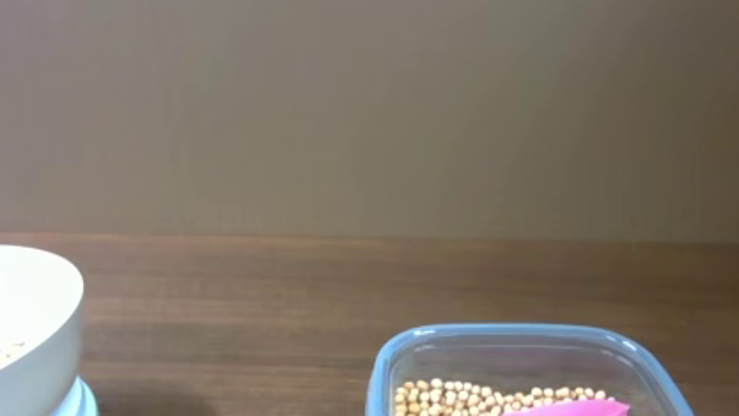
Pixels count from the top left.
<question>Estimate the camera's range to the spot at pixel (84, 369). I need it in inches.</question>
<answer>Its depth is about 16.7 inches.</answer>
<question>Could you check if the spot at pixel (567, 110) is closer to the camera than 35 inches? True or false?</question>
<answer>true</answer>
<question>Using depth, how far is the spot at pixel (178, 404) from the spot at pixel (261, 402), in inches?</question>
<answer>Looks like 2.1 inches.</answer>
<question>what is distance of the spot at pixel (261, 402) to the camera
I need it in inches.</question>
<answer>Approximately 15.2 inches.</answer>
